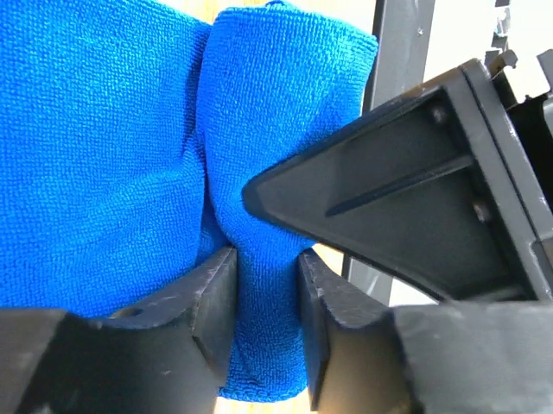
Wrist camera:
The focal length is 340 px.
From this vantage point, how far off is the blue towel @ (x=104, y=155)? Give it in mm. 107mm.
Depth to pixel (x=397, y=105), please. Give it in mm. 99mm.
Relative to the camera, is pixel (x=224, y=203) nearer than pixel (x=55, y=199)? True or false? False.
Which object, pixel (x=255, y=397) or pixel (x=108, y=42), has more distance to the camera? Pixel (x=255, y=397).
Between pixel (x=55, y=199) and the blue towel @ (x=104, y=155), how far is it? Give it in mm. 20mm.
